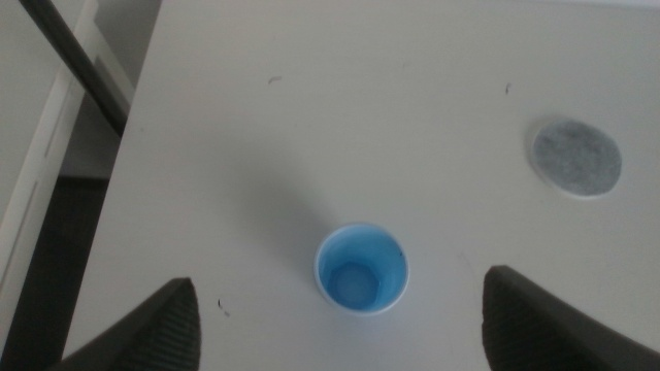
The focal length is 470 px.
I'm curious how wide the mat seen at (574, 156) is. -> 8.8 centimetres
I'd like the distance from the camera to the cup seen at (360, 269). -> 41.8 centimetres
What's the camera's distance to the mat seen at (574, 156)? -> 47.5 centimetres
